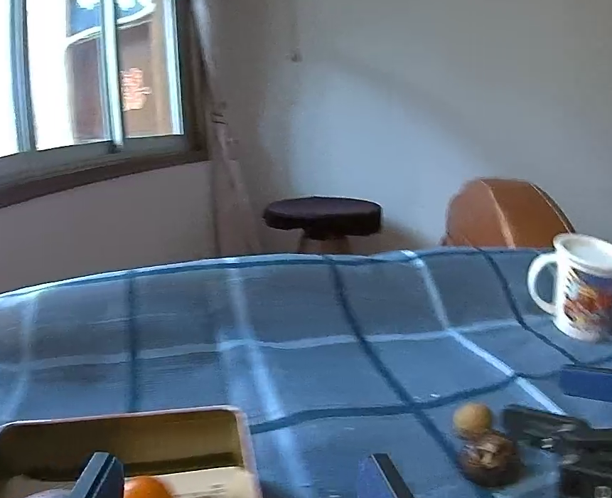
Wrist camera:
Please report the distance between the lens and the point at (291, 26). In cm, please. A rough figure will do. Don't use digits.
=> Two hundred forty-three centimetres
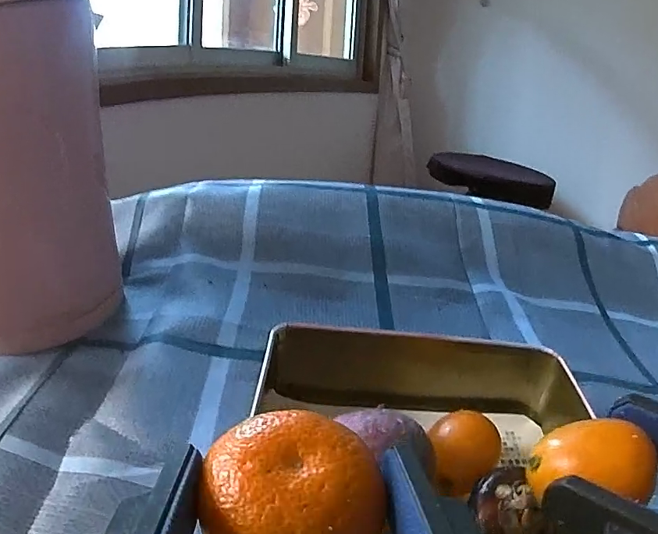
Please report the distance between the lens and the point at (222, 508). In cm, please. A rough figure will do. Don't use digits.
=> Nine centimetres
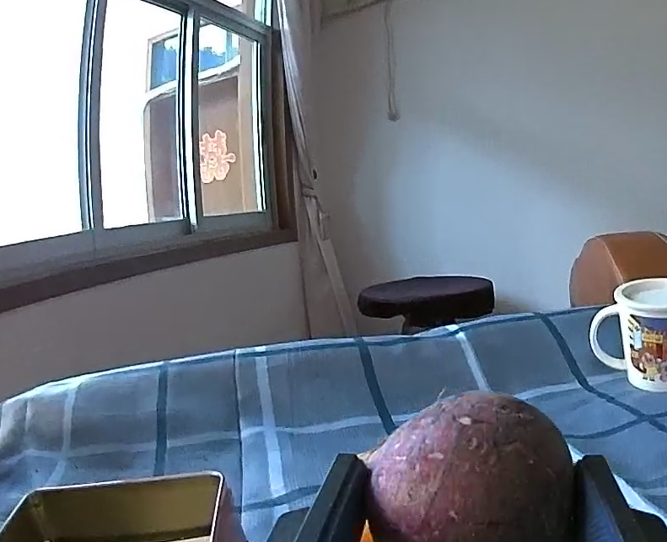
Please report the distance between the lens and the point at (219, 444). In cm, please. A rough figure will do. Don't use digits.
=> Forty-two centimetres
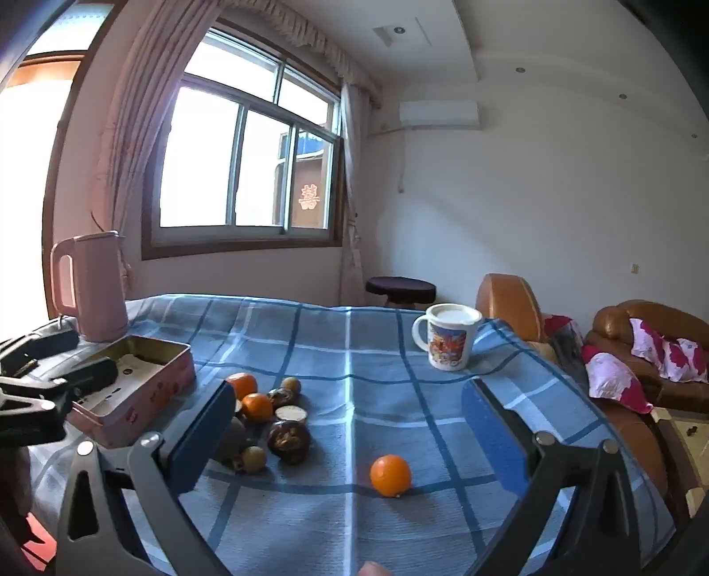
Please report the distance between the lens and the point at (368, 284). In cm, please. A rough figure will do. Don't use digits.
=> Two hundred twenty-nine centimetres
